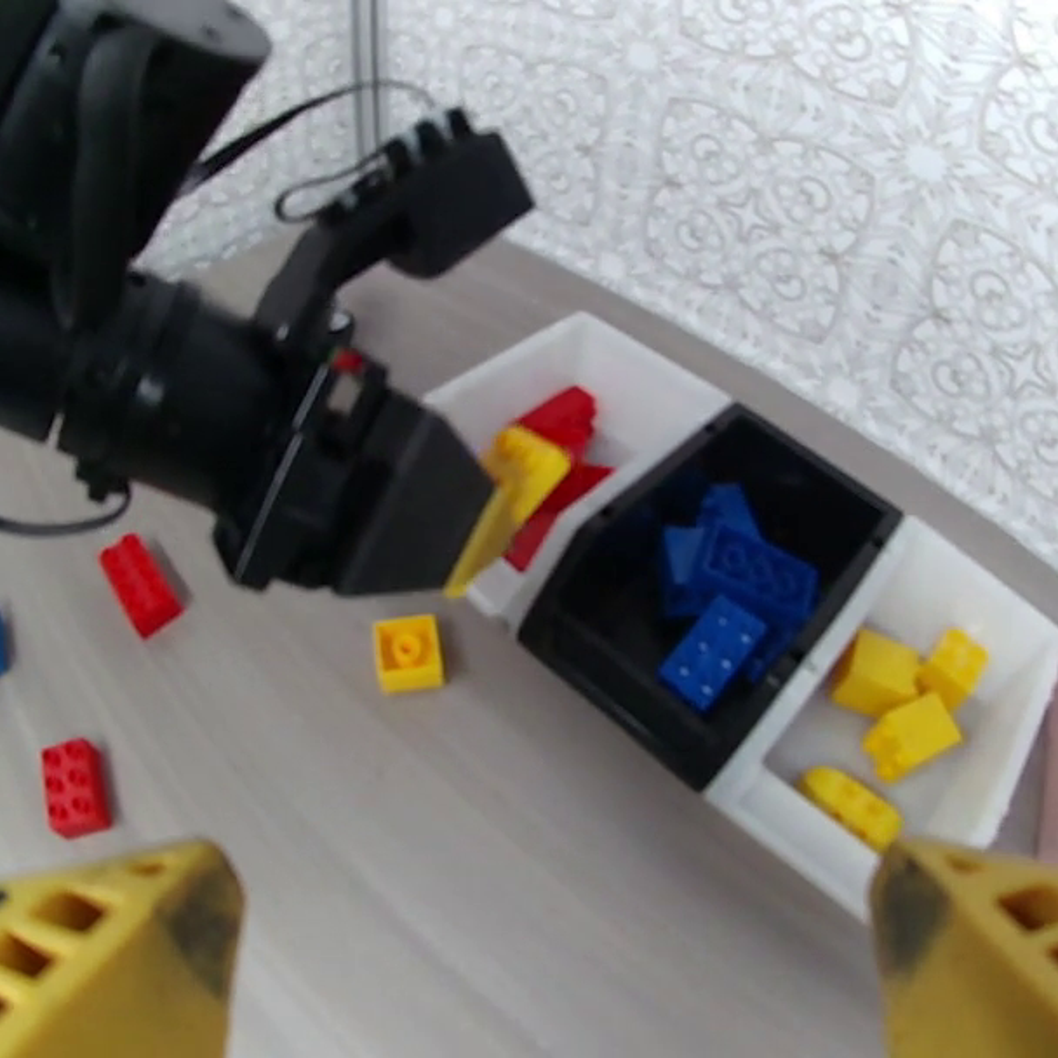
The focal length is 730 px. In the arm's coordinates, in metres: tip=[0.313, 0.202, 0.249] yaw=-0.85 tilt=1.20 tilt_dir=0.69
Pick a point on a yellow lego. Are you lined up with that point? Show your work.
Yellow lego: pixel (921, 729)
Going straight down, the gripper lands at: (540, 1009)
Gap right in the image ≈ 0.195 m
Gap up in the image ≈ 0.123 m
Image right, in the arm's axes = (cos(yaw), sin(yaw)) = (cos(-0.85), sin(-0.85)) = (0.660, -0.751)
Image up, in the arm's axes = (-sin(yaw), cos(yaw)) = (0.751, 0.660)
Move = gap right × image right + gap up × image up = 0.195 × (0.660, -0.751) + 0.123 × (0.751, 0.660) = (0.221, -0.065) m
Goal = tip + move = (0.313, 0.202) + (0.221, -0.065) = (0.534, 0.137) m
Length of the move = √(0.221² + (-0.065)²) = 0.230 m
Lined up (within 0.02 m)? 0.230 ≥ 0.02, so no
